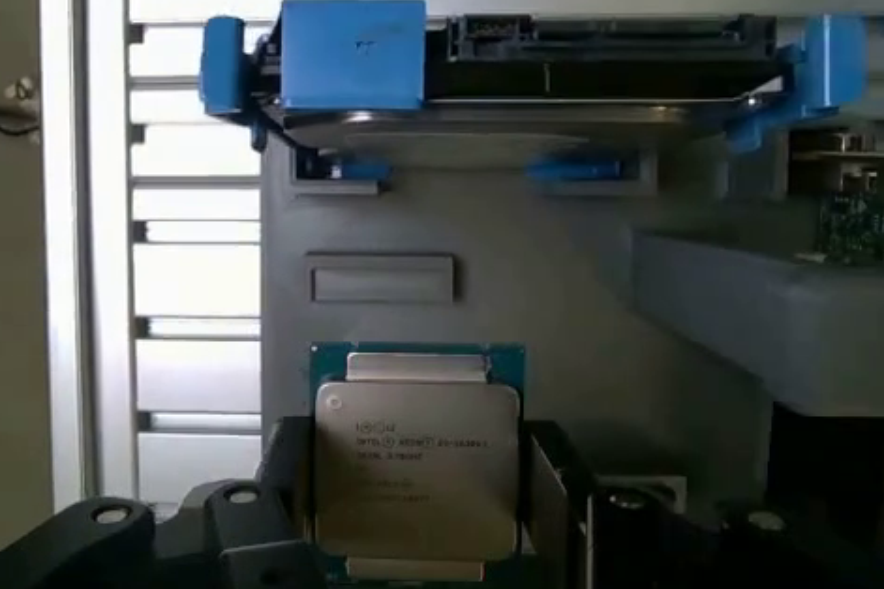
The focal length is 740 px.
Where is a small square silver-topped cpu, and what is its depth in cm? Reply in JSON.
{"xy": [415, 469], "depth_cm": 13.7}
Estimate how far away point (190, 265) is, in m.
0.295
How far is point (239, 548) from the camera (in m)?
0.088
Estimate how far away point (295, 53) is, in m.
0.130
